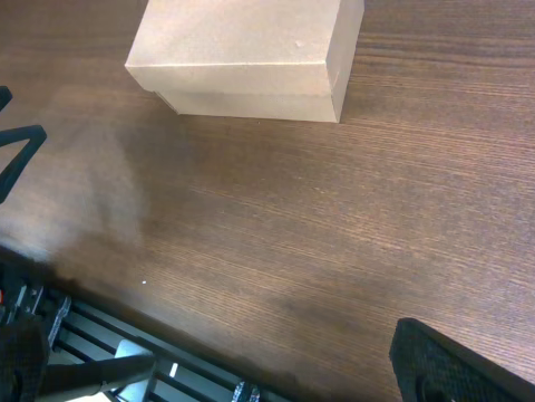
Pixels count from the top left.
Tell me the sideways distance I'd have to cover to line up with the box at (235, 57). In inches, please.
right 0.4
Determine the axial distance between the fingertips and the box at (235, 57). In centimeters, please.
25.2
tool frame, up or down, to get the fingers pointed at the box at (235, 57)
up
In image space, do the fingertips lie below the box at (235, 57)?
yes
